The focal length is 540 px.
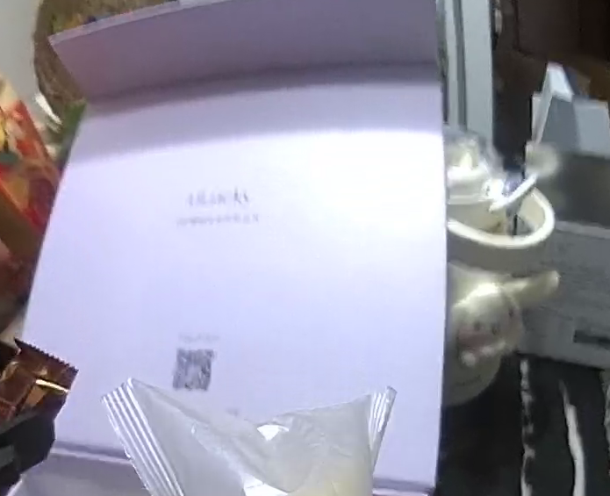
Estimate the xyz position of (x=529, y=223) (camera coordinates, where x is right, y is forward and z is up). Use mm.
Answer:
(121, 277, 18)

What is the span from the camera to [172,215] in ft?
0.92

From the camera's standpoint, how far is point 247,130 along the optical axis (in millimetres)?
293

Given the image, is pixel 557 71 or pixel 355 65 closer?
pixel 355 65

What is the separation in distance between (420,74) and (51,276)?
0.765ft

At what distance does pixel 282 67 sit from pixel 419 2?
0.291 feet

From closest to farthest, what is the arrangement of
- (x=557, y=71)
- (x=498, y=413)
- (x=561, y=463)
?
1. (x=561, y=463)
2. (x=498, y=413)
3. (x=557, y=71)

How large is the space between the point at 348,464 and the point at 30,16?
75.3 cm

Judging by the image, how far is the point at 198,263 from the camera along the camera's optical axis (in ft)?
0.86

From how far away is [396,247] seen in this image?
0.805 ft

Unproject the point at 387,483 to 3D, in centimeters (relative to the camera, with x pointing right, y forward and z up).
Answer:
(3.5, 20.3, -9.4)

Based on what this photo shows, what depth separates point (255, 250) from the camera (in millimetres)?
259

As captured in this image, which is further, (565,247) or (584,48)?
(584,48)

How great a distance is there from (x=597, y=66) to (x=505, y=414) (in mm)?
983

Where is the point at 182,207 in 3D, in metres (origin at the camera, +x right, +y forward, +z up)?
(-0.064, 0.280, 0.023)

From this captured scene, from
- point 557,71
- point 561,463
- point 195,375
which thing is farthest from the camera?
point 557,71

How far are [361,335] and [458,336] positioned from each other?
68 millimetres

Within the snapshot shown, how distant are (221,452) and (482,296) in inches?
7.61

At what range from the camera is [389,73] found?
0.29m

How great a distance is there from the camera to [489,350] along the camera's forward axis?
278 millimetres

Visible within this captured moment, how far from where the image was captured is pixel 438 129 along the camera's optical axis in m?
0.27

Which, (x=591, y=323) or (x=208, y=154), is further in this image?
(x=591, y=323)

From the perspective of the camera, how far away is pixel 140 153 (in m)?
0.30
